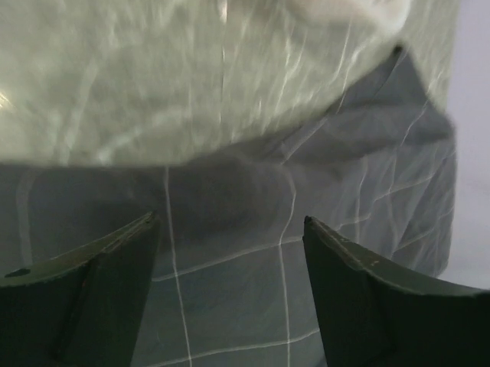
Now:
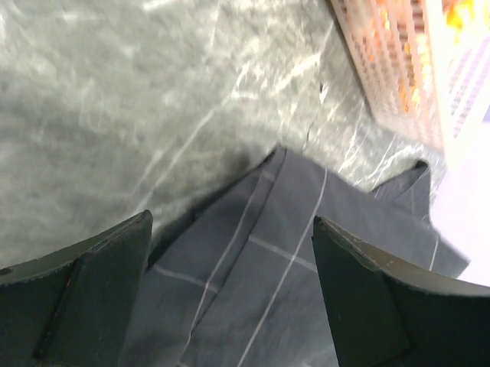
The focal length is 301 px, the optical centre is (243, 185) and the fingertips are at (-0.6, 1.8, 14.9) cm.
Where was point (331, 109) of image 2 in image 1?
[242, 24]
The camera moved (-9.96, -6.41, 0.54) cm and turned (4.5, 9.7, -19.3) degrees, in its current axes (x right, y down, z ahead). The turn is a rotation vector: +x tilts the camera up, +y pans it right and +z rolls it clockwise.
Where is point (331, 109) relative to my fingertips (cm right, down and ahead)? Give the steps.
In image 1: (242, 24)
Lens distortion: small
Without the rotation = (242, 24) rotated by (-4.5, -9.7, 19.3) degrees = (240, 53)
Parallax in x = 240 - 331 = -91 px
Pixels from centre = 240 - 243 = -3 px
Depth = (focal length × move right - pixels from centre × move ahead) / parallax = (301 × (-9.96) - (-3) × 0.54) / (-91) = (-2997.96 - (-1.62)) / (-91) = -2996.34 / (-91) = 32.9 cm
Right of the camera = (x - centre x) × depth / focal length = (331 - 243) × 32.9 / 301 = 9.6 cm
Down from the camera = (y - centre y) × depth / focal length = (109 - 185) × 32.9 / 301 = -8.3 cm
Offset = (right, down, depth) - fingertips = (9.6, -8.3, 32.9) - (-0.6, 1.8, 14.9) = (10.2, -10.1, 18.0) cm
Between the fingers? no
